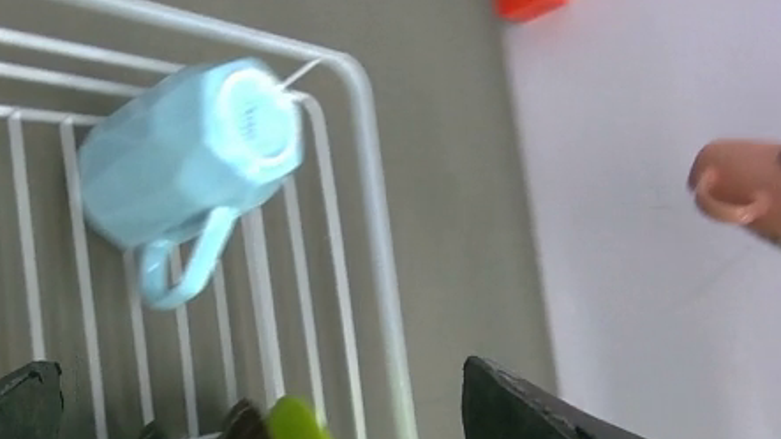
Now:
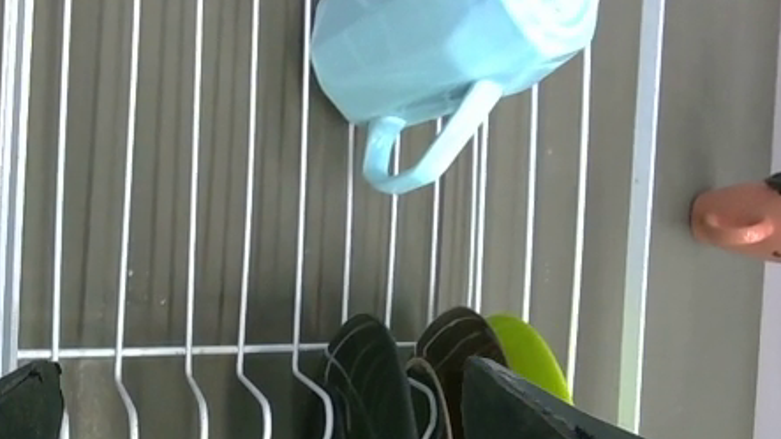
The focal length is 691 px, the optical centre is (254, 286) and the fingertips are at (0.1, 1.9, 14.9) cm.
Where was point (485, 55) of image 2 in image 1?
[211, 189]
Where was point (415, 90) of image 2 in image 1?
[168, 219]
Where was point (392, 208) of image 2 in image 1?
[178, 319]
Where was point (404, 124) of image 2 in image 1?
[171, 244]
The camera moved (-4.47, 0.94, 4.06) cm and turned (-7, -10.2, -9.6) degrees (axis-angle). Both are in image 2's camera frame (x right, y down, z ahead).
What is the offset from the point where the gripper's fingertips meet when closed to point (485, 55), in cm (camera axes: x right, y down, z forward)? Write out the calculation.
Same point in image 1: (211, 189)
Lens distortion: small
Without the rotation = (211, 189) rotated by (7, 10.2, 9.6) degrees = (359, 105)
Parallax in x = 359 − 485 = -126 px
Pixels from centre = 359 − 254 = 105 px
Depth = (focal length × move right − pixels from centre × move ahead) / parallax = (691 × (-4.47) − 105 × 4.06) / (-126) = (-3088.77 − 426.3) / (-126) = -3515.07 / (-126) = 27.9 cm
Right of the camera = (x − centre x) × depth / focal length = (485 − 254) × 27.9 / 691 = 9.3 cm
Down from the camera = (y − centre y) × depth / focal length = (55 − 286) × 27.9 / 691 = -9.3 cm
From the fingertips = (right, down, depth) − fingertips = (9.3, -9.3, 27.9) − (0.1, 1.9, 14.9) = (9.2, -11.2, 13.0) cm
If I closed now, would that point be between the fingertips? no
